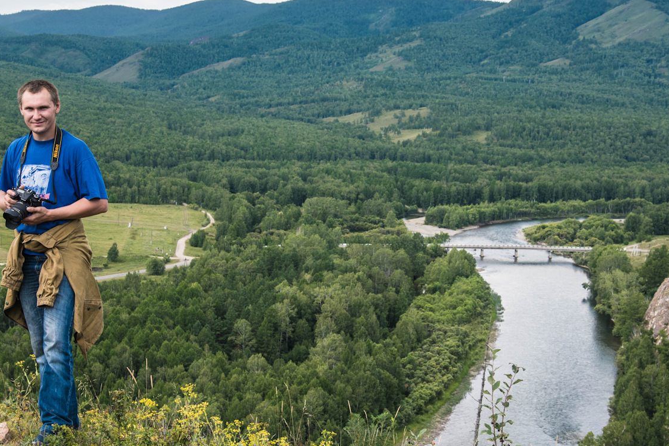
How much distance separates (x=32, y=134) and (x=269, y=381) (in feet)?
105

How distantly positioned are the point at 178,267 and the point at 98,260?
1375 centimetres

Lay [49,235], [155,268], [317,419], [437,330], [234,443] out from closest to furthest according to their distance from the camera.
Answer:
[49,235] → [234,443] → [317,419] → [437,330] → [155,268]

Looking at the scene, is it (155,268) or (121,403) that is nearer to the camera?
(121,403)

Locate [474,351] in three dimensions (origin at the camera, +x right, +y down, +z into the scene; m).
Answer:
(10.86, 10.11, 52.79)

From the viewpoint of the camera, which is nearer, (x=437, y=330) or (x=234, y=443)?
(x=234, y=443)

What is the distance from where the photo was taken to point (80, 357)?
110 feet

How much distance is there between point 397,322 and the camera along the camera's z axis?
58.4m

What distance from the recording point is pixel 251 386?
35.0 metres

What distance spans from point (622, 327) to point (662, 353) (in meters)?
10.6

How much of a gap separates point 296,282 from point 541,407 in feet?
84.6

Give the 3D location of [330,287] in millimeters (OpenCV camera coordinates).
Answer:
(-369, 5706, 58507)

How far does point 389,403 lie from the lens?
137 ft

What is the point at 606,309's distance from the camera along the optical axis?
66.3 m

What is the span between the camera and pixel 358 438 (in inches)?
415

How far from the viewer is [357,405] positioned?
37.8 metres

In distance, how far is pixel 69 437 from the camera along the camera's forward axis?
5.83 meters

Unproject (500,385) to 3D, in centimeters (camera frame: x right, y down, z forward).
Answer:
(115, 114, 471)

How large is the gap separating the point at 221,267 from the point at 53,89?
59766 mm

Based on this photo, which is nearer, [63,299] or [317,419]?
[63,299]

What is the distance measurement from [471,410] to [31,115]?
41452 mm

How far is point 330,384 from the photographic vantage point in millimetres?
38959

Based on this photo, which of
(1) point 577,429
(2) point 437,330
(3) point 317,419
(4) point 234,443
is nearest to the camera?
(4) point 234,443
